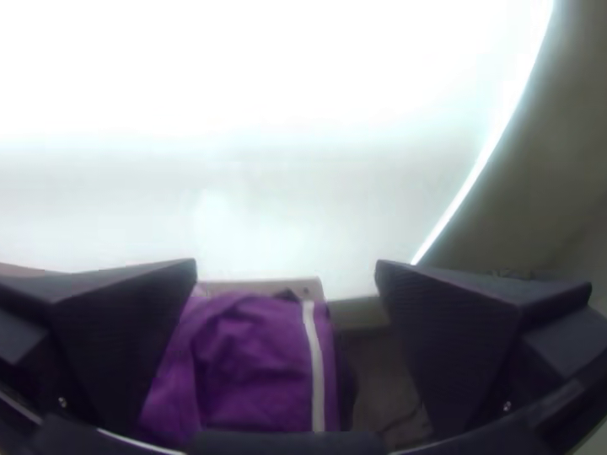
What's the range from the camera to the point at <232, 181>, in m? Looks like 0.394 metres.
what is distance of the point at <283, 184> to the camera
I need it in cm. It's 41.4 centimetres away.
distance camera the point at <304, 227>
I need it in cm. It's about 49.9 centimetres away.
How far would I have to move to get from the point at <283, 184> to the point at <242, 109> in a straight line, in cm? About 13.4 centimetres apart.
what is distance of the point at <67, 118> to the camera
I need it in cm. That's 25.9 centimetres.
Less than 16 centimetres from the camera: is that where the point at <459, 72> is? No
